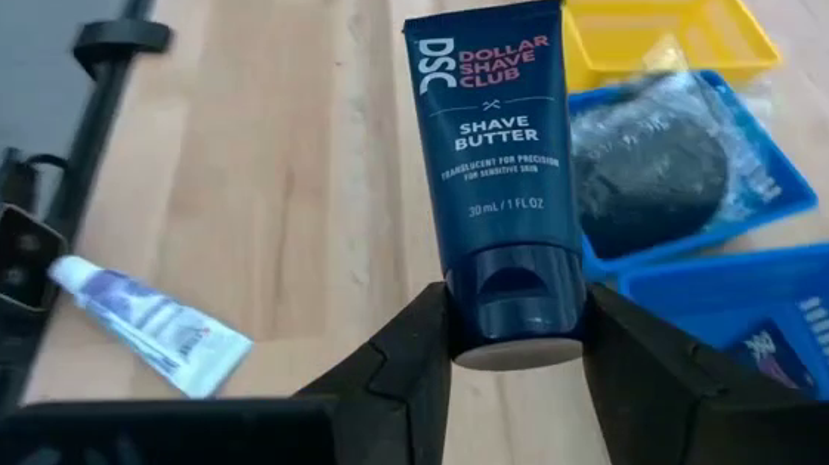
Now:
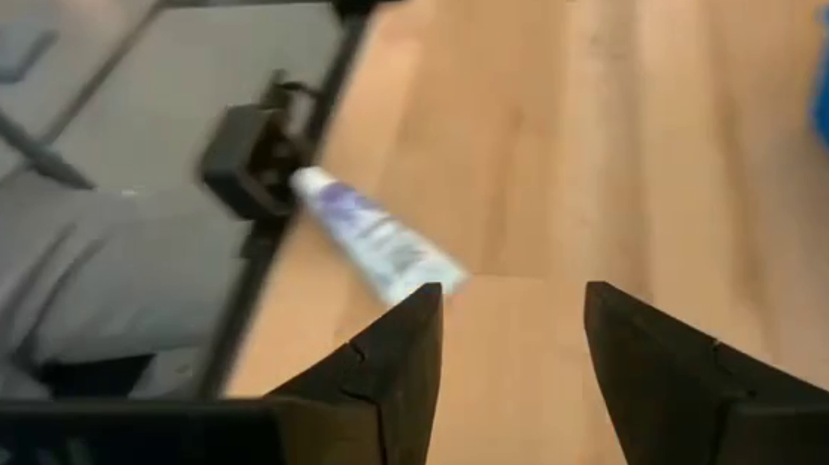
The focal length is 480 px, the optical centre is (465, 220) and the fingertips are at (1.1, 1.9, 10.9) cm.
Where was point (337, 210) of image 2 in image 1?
[107, 301]
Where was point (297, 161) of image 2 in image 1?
[53, 251]
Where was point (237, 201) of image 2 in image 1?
out of view
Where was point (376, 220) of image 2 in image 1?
[152, 306]
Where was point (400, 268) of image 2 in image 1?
[184, 349]
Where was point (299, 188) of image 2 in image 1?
[59, 279]
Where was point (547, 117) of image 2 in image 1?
[318, 182]
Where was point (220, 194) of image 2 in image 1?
out of view
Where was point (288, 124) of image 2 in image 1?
[36, 204]
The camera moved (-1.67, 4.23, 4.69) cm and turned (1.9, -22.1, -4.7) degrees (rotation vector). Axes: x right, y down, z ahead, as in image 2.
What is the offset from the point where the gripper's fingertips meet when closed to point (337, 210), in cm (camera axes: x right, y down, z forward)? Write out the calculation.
Same point in image 1: (107, 301)
Lens distortion: small
Without the rotation = (107, 301) rotated by (-1.9, 22.1, 4.7) degrees = (334, 284)
Parallax in y = 284 - 210 = 74 px
Pixels from centre = 284 - 220 = 64 px
Depth = (focal length * move down - pixels from centre * move ahead) / parallax = (480 * 4.23 - 64 * 4.69) / 74 = (2030.4 - 300.16) / 74 = 1730.24 / 74 = 23.4 cm
Right of the camera = (x - centre x) * depth / focal length = (337 - 465) * 23.4 / 480 = -6.2 cm
Down from the camera = (y - centre y) * depth / focal length = (210 - 220) * 23.4 / 480 = -0.5 cm
From the fingertips = (right, down, depth) - fingertips = (-6.2, -0.5, 23.4) - (1.1, 1.9, 10.9) = (-7.3, -2.4, 12.5) cm
Between the fingers? no
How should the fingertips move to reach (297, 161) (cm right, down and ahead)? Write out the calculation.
Same point in image 1: (53, 251)
Lens distortion: small
Without the rotation = (53, 251) rotated by (-1.9, 22.1, 4.7) degrees = (302, 239)
Parallax in y = 239 - 161 = 78 px
Pixels from centre = 239 - 220 = 19 px
Depth = (focal length * move down - pixels from centre * move ahead) / parallax = (480 * 4.23 - 19 * 4.69) / 78 = (2030.4 - 89.11) / 78 = 1941.29 / 78 = 24.9 cm
Right of the camera = (x - centre x) * depth / focal length = (297 - 465) * 24.9 / 480 = -8.7 cm
Down from the camera = (y - centre y) * depth / focal length = (161 - 220) * 24.9 / 480 = -3.1 cm
From the fingertips = (right, down, depth) - fingertips = (-8.7, -3.1, 24.9) - (1.1, 1.9, 10.9) = (-9.8, -5.0, 14.0) cm
Between the fingers? no
